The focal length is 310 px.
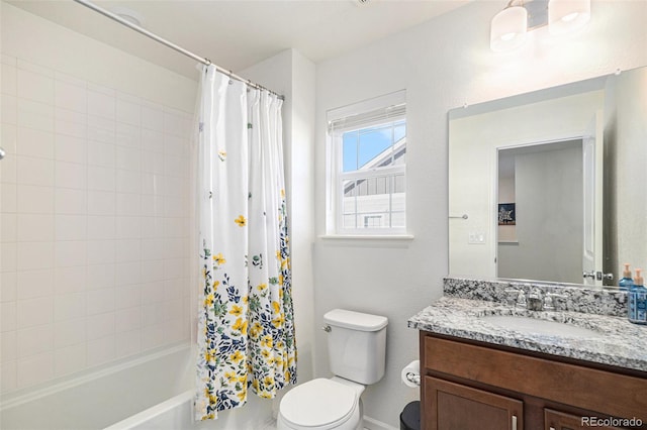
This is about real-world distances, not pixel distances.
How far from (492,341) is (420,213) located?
86 centimetres

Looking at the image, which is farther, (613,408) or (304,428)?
(304,428)

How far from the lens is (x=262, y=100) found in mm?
1960

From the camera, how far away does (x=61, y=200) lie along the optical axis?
6.18ft

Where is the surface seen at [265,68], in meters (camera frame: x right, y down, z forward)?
(-0.43, -1.08, 2.29)

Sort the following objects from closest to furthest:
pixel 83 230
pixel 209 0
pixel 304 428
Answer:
pixel 304 428, pixel 209 0, pixel 83 230

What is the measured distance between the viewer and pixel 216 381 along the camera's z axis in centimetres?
159

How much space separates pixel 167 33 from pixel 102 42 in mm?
500

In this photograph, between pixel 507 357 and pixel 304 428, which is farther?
pixel 304 428

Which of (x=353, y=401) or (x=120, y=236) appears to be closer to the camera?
(x=353, y=401)

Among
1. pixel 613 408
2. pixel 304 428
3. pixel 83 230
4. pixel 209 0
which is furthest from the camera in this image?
pixel 83 230

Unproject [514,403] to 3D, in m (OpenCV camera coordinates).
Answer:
(0.65, 0.64, 1.06)

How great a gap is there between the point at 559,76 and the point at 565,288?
98 cm

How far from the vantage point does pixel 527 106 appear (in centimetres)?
153

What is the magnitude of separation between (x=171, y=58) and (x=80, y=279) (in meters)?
1.64

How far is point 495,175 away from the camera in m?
1.61

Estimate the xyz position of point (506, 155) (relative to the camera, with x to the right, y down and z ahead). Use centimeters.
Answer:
(94, -30, 159)

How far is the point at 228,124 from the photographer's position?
177cm

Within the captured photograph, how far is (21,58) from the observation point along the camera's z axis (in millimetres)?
1762

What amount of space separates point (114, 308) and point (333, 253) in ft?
4.97

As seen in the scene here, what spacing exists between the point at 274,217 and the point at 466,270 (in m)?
1.13

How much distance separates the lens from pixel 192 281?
1.71 m

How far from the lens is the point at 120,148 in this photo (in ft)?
7.11
